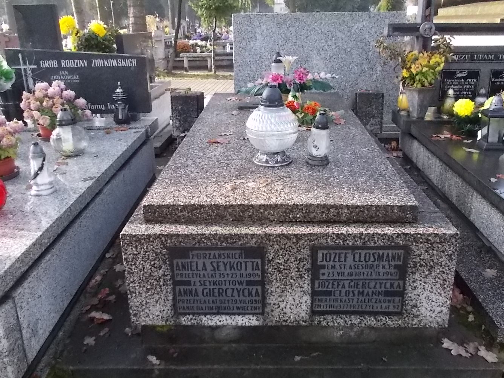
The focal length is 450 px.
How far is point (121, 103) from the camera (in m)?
2.898
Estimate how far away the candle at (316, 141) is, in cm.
189.7
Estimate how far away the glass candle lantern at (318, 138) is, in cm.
189.7
